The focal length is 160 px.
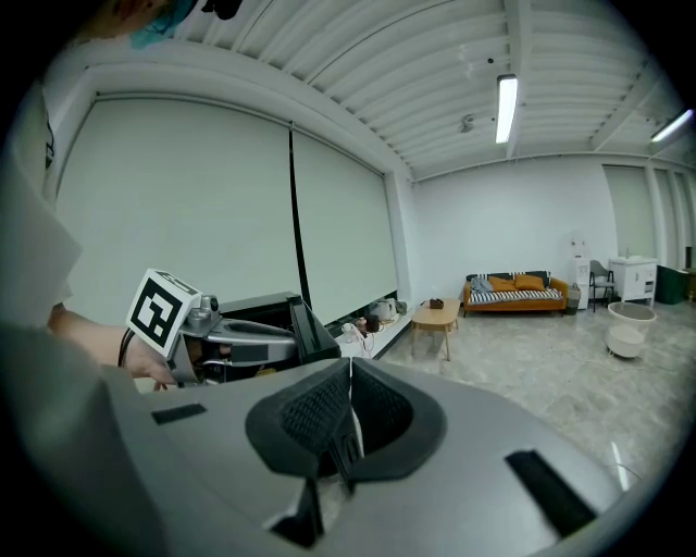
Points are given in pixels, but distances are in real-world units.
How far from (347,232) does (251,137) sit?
4.284 ft

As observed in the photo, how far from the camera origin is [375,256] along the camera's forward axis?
2.249 m

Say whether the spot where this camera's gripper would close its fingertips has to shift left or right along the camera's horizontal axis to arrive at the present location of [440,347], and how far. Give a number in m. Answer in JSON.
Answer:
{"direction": "right", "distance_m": 1.148}

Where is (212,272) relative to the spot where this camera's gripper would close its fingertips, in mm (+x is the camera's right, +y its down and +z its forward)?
(-861, -92, 751)

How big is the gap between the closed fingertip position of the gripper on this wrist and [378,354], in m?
1.959

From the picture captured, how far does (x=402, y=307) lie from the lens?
2.219 m

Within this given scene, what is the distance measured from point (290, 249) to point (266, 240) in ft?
0.706

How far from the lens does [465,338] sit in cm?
186.8

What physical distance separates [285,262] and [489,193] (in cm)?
367.3

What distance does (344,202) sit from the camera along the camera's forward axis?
5.901 ft

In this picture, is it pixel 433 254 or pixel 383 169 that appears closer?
pixel 383 169

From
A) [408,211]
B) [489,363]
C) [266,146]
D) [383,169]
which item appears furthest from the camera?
[408,211]

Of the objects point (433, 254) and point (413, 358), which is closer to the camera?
point (413, 358)

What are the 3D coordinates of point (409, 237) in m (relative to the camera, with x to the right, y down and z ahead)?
(1.023, -0.714, 2.726)

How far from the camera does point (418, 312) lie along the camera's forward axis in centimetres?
195.3

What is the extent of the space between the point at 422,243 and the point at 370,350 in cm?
266.7

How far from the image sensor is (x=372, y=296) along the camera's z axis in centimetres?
213.5

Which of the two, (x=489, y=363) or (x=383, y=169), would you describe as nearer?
(x=489, y=363)

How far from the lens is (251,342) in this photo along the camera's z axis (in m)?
0.162

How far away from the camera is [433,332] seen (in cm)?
226.7

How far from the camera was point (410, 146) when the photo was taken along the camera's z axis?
2.191 metres

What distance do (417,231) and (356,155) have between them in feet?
6.123

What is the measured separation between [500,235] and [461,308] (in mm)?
1593

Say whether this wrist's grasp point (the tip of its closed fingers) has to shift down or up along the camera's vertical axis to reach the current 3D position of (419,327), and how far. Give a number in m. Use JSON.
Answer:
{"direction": "down", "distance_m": 0.498}

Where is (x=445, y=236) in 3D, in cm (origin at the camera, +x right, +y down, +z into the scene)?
(195.0, -86.8, 306.4)

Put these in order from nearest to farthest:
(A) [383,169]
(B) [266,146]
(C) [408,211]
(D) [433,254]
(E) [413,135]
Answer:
(B) [266,146], (E) [413,135], (A) [383,169], (C) [408,211], (D) [433,254]

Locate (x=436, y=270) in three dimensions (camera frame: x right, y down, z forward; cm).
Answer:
(183.6, -17.9, 327.7)
